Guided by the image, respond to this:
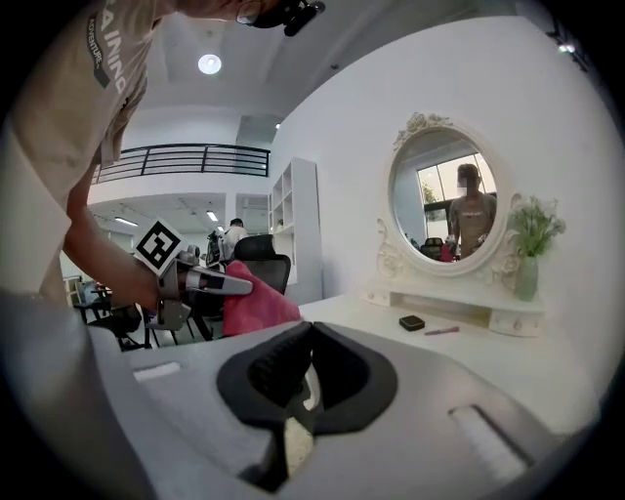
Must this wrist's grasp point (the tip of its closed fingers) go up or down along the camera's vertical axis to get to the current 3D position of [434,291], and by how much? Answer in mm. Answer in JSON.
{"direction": "down", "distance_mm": 108}

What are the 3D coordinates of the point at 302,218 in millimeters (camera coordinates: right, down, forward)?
(-111, -277, 1300)

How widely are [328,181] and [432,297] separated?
1119mm

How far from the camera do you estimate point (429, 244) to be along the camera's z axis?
55.8 cm

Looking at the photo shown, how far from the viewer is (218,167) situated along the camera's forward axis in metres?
2.727

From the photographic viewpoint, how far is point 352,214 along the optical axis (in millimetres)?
973

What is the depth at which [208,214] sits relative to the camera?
366.2cm

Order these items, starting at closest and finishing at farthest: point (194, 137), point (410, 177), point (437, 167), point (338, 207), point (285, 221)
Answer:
point (437, 167) → point (410, 177) → point (338, 207) → point (285, 221) → point (194, 137)

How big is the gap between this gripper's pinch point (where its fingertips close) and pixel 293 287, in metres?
1.186

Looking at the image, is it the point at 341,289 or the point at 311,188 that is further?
the point at 311,188

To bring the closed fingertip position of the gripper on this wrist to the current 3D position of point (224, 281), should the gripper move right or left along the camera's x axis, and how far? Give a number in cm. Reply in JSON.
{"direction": "left", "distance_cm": 13.2}

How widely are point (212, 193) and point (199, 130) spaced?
1.850 meters

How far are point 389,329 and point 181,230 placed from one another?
273.70 inches

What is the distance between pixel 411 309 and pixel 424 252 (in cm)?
25.6

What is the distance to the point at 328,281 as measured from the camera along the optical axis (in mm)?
1290

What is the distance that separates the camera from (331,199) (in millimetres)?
1183

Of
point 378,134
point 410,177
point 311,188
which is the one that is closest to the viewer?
point 410,177

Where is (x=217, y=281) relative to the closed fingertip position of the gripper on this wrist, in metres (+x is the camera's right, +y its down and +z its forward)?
(-0.141, -0.003, 0.091)

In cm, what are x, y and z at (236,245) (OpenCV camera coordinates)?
(-58.7, -2.7, 103.6)

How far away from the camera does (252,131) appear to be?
3.379m

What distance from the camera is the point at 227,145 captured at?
2785 millimetres

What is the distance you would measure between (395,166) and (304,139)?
1.426 m

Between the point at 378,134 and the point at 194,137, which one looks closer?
the point at 378,134

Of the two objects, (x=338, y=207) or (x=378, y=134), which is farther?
(x=338, y=207)

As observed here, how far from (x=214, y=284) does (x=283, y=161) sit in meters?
2.606

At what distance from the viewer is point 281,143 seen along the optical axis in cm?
232.8

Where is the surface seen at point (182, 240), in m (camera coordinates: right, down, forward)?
(-0.185, -0.012, 0.165)
